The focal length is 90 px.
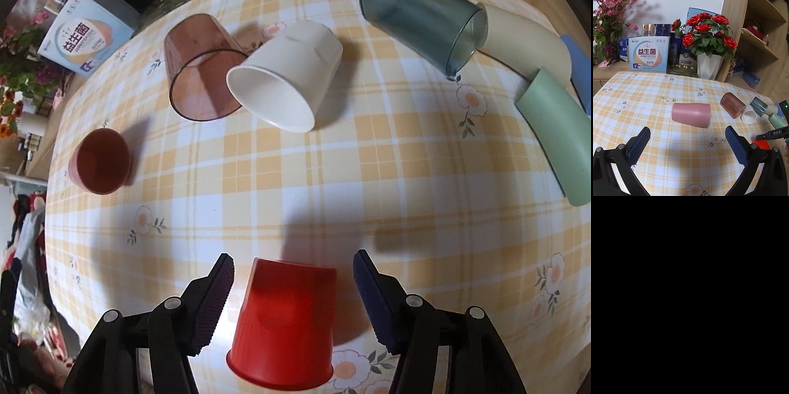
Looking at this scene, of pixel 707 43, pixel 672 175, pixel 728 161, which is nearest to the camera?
pixel 672 175

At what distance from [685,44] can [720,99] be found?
31.4 centimetres

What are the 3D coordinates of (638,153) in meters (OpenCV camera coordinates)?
(-0.051, 0.053, 0.068)

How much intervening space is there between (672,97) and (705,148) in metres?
0.226

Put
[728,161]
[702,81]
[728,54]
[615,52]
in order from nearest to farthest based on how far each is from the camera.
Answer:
[728,161]
[728,54]
[702,81]
[615,52]

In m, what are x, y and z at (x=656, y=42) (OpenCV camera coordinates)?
(-0.199, -0.327, 0.449)

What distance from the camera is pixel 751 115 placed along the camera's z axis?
12.42 inches

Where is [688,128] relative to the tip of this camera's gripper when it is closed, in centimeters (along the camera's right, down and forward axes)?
(-0.3, 5.4, 14.0)

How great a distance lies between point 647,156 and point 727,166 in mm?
213

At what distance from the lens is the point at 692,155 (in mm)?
205

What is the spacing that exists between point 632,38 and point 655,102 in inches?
18.11

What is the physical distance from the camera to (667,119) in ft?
0.913

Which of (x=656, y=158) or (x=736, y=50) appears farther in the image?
(x=736, y=50)

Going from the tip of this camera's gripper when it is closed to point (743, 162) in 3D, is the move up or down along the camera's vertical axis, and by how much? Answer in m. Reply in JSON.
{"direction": "down", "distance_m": 0.019}

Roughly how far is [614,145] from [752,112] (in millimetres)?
475

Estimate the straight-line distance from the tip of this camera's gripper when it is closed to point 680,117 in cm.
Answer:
12.4

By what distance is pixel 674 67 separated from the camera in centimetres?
64.3

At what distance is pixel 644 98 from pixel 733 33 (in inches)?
22.08

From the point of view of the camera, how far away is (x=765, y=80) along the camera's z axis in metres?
0.574

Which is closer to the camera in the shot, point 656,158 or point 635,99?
point 656,158

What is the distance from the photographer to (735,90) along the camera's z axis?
0.530 meters

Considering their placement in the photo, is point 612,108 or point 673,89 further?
point 673,89

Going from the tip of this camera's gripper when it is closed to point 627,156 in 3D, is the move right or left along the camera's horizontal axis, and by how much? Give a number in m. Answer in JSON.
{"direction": "left", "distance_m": 0.047}

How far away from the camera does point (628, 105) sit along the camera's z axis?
280 mm

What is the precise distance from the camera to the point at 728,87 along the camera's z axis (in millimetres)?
525

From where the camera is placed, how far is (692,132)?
26.0cm

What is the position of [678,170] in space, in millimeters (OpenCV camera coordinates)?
(-28, 170, 168)
